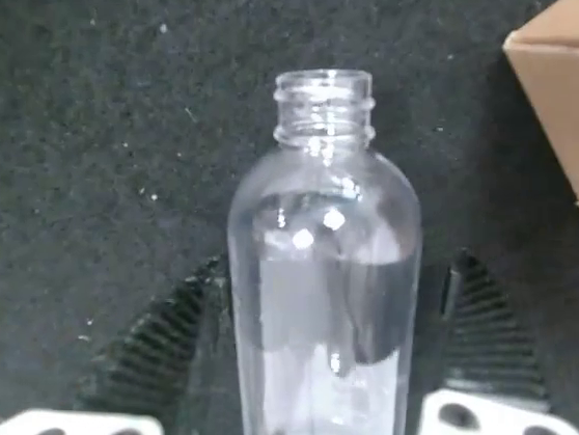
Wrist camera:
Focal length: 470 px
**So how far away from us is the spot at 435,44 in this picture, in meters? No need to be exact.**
0.10 m

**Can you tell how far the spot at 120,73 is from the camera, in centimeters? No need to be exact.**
10 cm

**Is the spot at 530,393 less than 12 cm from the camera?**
yes

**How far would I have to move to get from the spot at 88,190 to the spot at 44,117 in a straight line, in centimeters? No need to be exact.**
2 cm

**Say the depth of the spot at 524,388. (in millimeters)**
83 mm

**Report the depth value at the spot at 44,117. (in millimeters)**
105 mm

